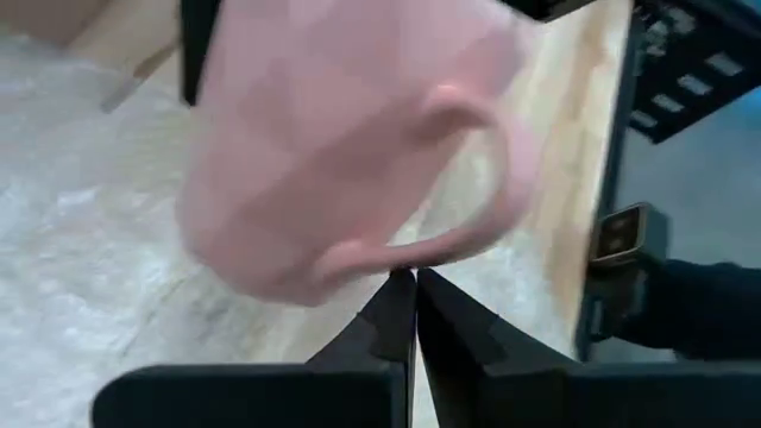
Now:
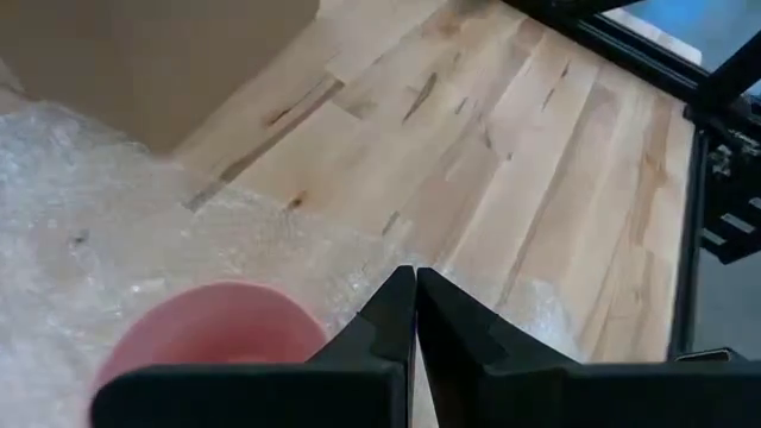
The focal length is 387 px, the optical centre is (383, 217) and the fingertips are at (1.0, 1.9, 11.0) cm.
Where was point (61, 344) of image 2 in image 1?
out of view
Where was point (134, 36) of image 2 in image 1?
out of view
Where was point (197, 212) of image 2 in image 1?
[116, 114]
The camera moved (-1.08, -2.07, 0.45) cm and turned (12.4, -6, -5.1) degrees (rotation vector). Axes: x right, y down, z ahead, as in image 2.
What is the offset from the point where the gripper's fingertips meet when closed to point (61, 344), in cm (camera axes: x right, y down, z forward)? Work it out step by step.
Same point in image 1: out of view, so can't triangulate
Estimated depth ≈ 22.5 cm
Right of the camera ≈ -19.1 cm
Down from the camera ≈ 7.5 cm
Offset = (right, down, depth) - fingertips = (-19.1, 7.5, 22.5) - (1.0, 1.9, 11.0) = (-20.1, 5.6, 11.5) cm
Between the fingers? no
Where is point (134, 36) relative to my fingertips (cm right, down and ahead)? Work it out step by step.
Same point in image 1: out of view, so can't triangulate
Estimated depth ≈ 22.9 cm
Right of the camera ≈ -15.0 cm
Down from the camera ≈ -10.9 cm
Offset = (right, down, depth) - fingertips = (-15.0, -10.9, 22.9) - (1.0, 1.9, 11.0) = (-16.0, -12.8, 11.9) cm
Between the fingers? no
